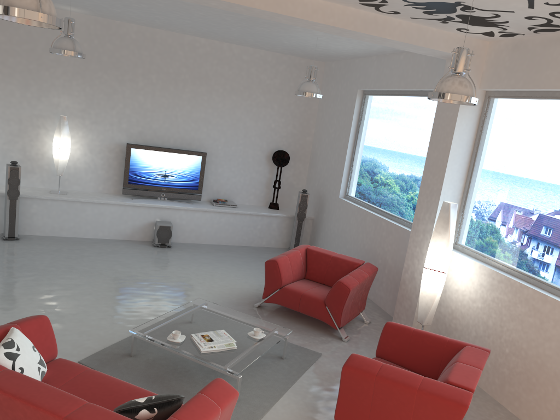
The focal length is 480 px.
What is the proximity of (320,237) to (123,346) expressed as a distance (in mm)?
4762

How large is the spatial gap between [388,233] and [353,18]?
3114mm

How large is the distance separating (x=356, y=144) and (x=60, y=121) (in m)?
4.73

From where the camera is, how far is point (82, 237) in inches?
310

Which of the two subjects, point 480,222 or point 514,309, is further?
point 480,222

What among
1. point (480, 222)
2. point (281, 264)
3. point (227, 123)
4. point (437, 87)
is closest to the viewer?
point (437, 87)

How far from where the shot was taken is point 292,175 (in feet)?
31.1

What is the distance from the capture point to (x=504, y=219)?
4998mm

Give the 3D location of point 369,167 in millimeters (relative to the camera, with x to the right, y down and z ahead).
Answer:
(1402, -665, 7605)

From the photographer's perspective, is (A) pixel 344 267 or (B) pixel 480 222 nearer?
(B) pixel 480 222

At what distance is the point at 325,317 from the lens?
5610mm

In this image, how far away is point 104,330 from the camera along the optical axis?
4.96m

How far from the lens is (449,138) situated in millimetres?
5390

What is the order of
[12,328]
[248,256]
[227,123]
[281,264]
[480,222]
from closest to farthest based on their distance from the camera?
[12,328] → [480,222] → [281,264] → [248,256] → [227,123]

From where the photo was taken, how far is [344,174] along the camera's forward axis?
26.7ft

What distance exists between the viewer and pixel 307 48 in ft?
25.5

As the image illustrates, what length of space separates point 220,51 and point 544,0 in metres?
5.91

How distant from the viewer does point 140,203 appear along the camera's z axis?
8.01 meters

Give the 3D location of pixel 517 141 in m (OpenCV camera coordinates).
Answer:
(2.41, -0.70, 4.91)

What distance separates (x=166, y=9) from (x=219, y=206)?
3569mm

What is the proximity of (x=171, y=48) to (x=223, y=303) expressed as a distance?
15.1ft

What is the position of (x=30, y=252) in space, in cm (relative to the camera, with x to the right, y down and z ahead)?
(-353, 60, 686)

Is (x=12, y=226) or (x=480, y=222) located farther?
(x=12, y=226)
